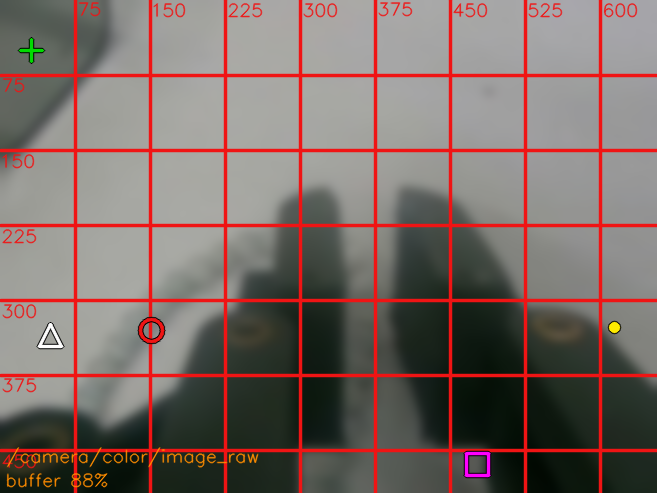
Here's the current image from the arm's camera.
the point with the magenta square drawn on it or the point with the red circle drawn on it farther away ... point with the red circle drawn on it
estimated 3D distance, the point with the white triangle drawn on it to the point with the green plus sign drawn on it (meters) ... 0.09
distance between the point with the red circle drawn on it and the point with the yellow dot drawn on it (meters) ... 0.09
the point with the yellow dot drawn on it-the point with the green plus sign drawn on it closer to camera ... point with the yellow dot drawn on it
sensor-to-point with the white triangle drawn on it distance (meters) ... 0.13
